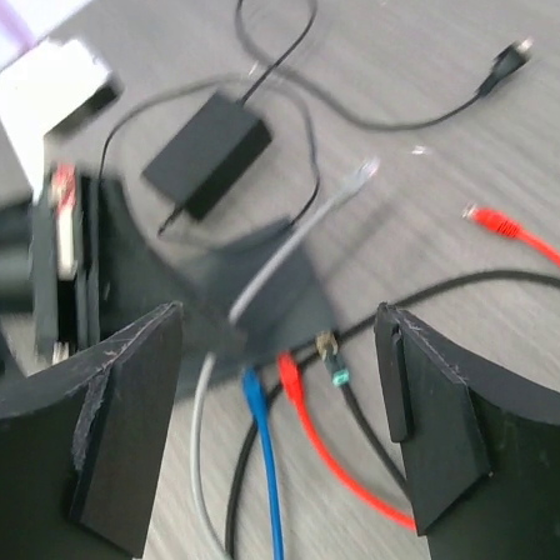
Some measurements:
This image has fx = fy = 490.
Suppose the black adapter brick near x=225, y=135 stays put and the black plug near x=514, y=56 is blown toward it. Would the black plug near x=514, y=56 drift to the right in the photo? no
To slide the black adapter brick near x=225, y=135 toward the red plug near x=491, y=219, which way should I push it, left or right, from the camera's view? right
Measuring distance in pixels from the image's bottom edge, which of the black plug near x=514, y=56 or the red plug near x=491, y=219 is closer? the red plug
Going by the picture, should the black plug near x=514, y=56 be shifted left or right to make it more off-centre? right
